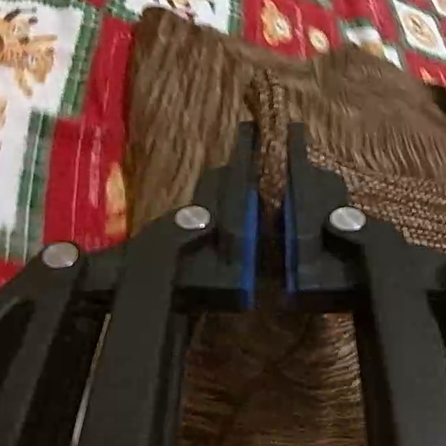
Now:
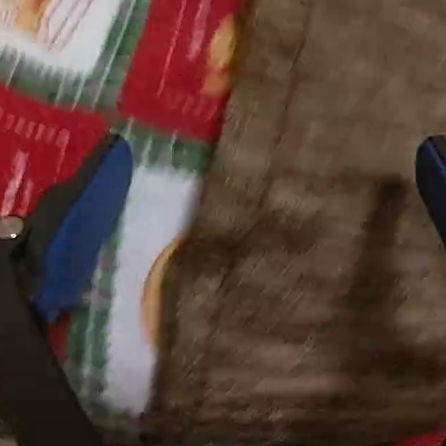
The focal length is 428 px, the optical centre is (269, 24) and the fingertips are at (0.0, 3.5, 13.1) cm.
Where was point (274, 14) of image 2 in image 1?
[156, 157]
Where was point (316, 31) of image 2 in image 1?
[191, 175]
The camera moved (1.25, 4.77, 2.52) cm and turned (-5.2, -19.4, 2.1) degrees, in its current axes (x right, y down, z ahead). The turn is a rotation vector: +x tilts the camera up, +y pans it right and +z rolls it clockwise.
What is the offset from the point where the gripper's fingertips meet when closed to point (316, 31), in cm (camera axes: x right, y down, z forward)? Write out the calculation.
In image 1: (191, 175)
Lens distortion: too large to triangulate
Depth by eye ~ 14.6 cm
Right of the camera = (x - centre x) * depth / focal length = (316 - 269) * 14.6 / 428 = 1.6 cm
Down from the camera = (y - centre y) * depth / focal length = (31 - 24) * 14.6 / 428 = 0.2 cm
From the fingertips = (right, down, depth) - fingertips = (1.6, 0.2, 14.6) - (0.0, 3.5, 13.1) = (1.6, -3.3, 1.5) cm
Would the fingertips close on that exact spot? no
